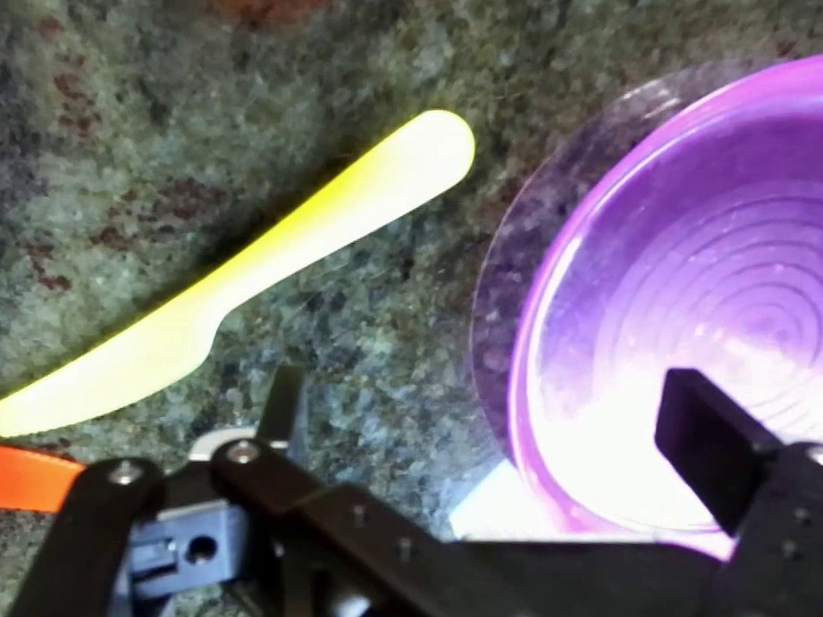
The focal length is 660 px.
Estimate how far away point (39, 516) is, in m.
0.222
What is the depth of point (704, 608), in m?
0.073
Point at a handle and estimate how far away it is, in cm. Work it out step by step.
Position in the image: (417, 162)
Edges: (208, 301), (469, 127)
Span in pixels = √((469 - 208)² + (301 - 127)²) = 314 px
Physical span ≈ 9.2 cm
Distance = focal length × physical span / span in pixels = 660 × 9.2 / 314 = 19.3 cm
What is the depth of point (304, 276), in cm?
20.3
